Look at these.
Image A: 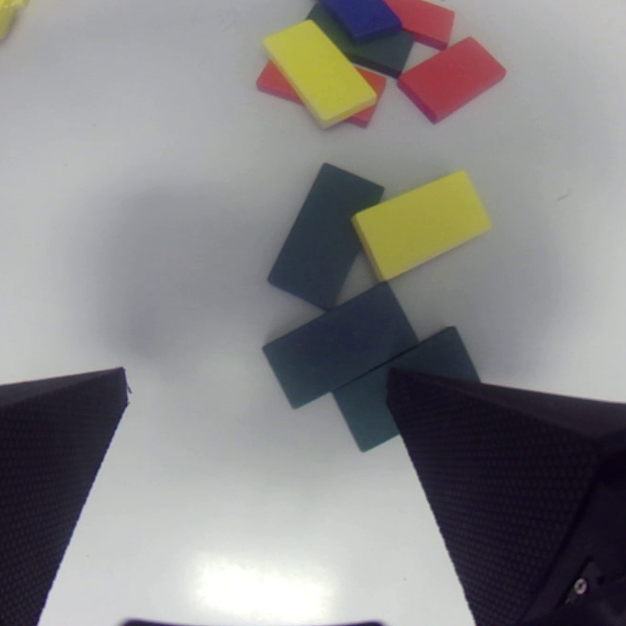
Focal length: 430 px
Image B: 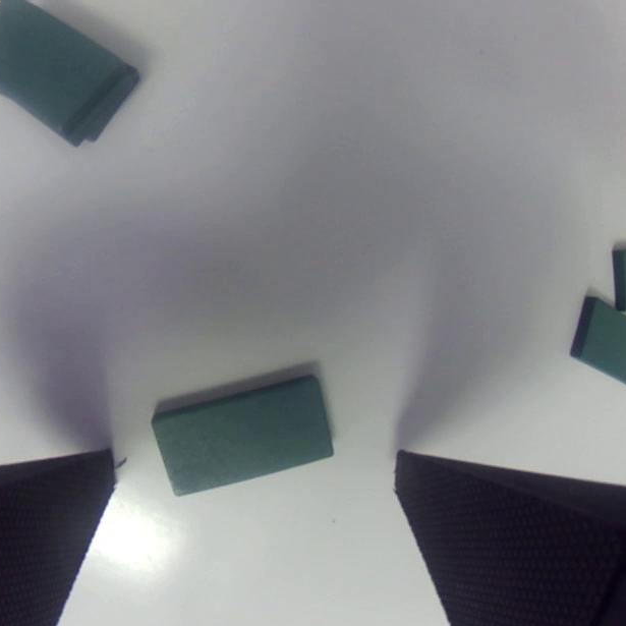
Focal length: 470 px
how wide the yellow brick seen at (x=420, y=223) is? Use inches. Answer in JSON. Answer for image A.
{"estimate_in": 0.8}
